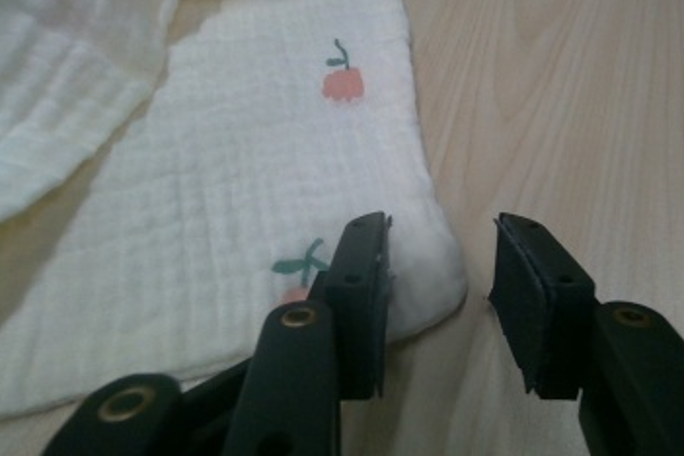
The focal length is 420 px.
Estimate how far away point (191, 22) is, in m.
0.149
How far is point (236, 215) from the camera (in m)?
0.119
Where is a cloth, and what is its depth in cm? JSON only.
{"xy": [145, 266], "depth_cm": 10.9}
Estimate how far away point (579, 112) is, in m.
0.152
